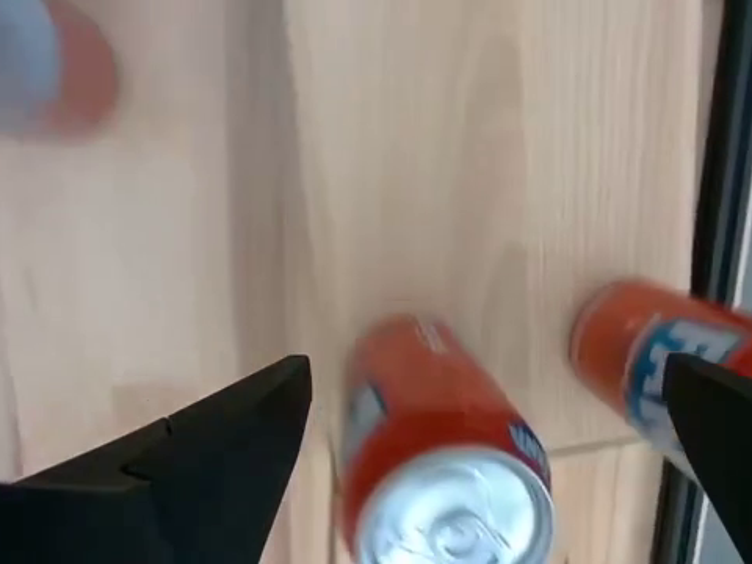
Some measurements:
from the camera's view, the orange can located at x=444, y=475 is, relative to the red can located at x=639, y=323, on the left.
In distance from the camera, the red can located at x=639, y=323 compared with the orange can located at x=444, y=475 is farther.
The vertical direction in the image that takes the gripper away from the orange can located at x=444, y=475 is up.
